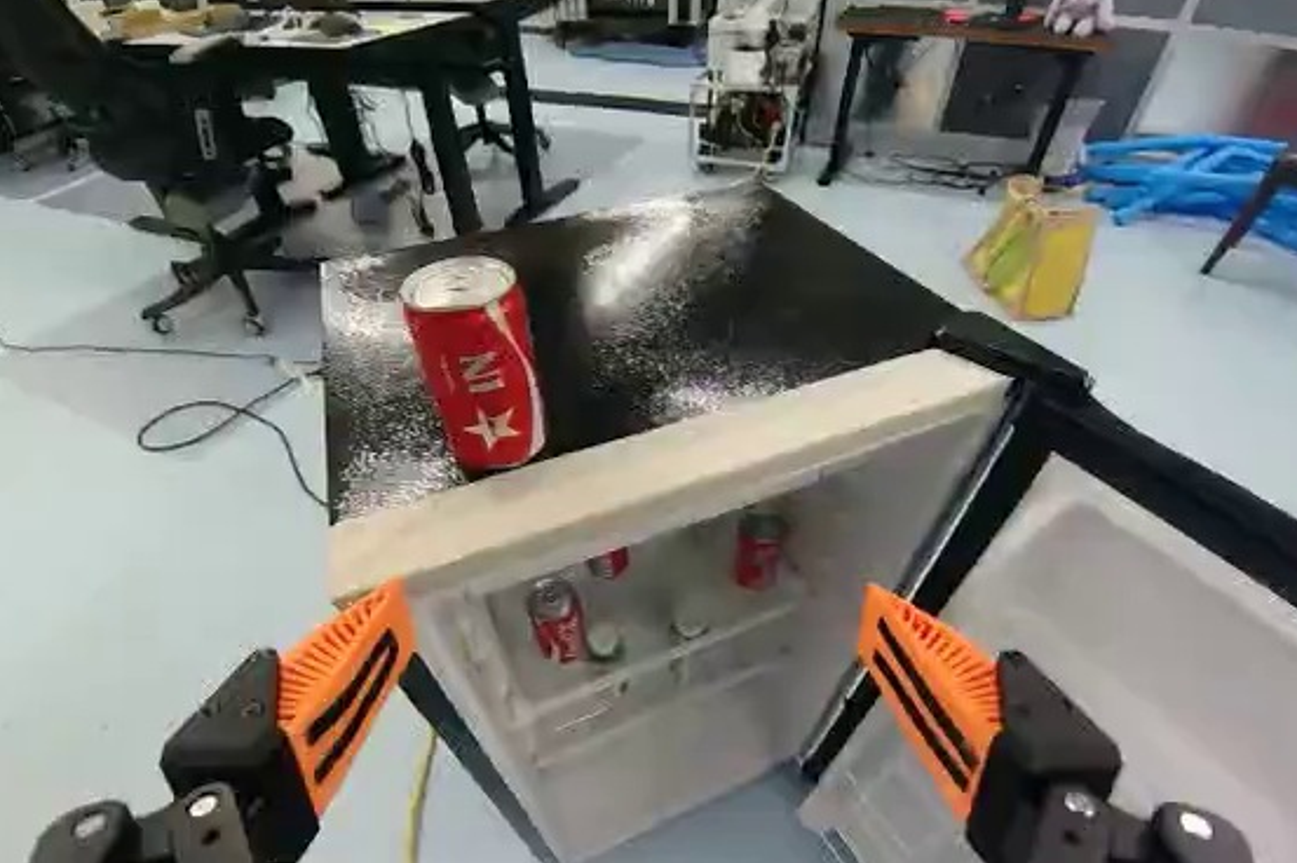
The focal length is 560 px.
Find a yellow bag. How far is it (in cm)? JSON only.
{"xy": [1028, 261], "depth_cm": 184.2}
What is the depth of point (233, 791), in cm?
10.5
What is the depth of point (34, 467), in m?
1.46
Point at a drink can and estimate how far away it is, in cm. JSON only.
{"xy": [763, 531], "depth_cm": 66.3}
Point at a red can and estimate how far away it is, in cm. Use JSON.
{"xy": [465, 303], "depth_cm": 25.7}
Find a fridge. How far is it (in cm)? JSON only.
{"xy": [960, 477], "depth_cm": 44.2}
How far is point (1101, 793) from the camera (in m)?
0.11
